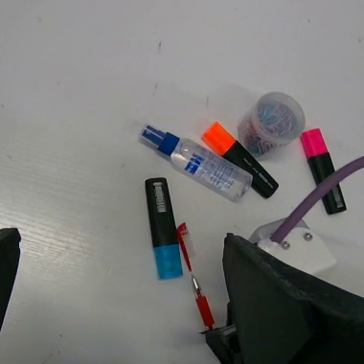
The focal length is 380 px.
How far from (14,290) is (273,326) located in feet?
1.01

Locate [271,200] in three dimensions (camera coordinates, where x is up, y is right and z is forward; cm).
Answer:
(-2.2, 10.2, 45.1)

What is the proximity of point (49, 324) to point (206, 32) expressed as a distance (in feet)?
1.26

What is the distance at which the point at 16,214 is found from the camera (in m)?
0.35

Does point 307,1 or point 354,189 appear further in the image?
point 307,1

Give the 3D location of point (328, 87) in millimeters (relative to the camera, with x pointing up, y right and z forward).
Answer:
(123, 189, 523)

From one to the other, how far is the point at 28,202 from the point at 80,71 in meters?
0.16

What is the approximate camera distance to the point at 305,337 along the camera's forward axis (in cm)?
7.9

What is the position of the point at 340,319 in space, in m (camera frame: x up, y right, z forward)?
(-0.024, 0.027, 0.068)

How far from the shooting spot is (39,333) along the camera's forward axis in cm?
33.3

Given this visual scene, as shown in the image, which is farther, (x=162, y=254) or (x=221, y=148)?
(x=221, y=148)

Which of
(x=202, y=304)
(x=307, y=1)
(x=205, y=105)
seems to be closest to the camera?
(x=202, y=304)

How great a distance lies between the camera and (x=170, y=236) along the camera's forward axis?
0.38m

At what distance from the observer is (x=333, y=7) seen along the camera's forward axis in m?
0.56

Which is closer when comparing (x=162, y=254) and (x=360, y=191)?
(x=162, y=254)

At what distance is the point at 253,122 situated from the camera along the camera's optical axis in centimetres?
41.7

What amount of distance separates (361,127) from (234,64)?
0.618 ft

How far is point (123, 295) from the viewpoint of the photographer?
1.206 ft

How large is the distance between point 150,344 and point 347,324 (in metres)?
0.34

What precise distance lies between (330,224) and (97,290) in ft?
0.94

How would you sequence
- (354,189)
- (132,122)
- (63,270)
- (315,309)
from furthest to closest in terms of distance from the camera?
(354,189) > (132,122) > (63,270) > (315,309)

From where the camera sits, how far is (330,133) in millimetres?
505

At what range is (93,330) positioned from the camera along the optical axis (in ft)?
1.15
